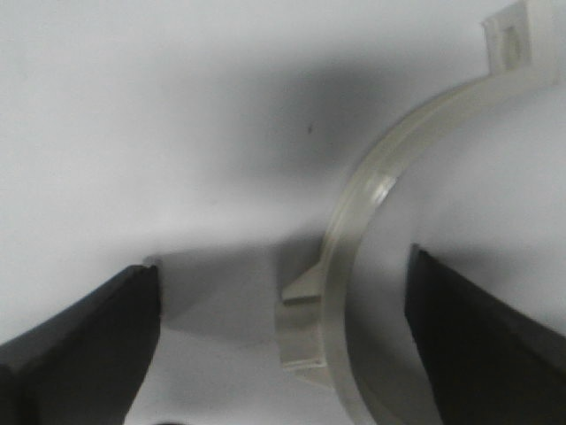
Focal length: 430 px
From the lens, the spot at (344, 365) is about 11.3 cm away.
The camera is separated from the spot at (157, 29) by 11.9 cm.
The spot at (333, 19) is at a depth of 11.9 cm.
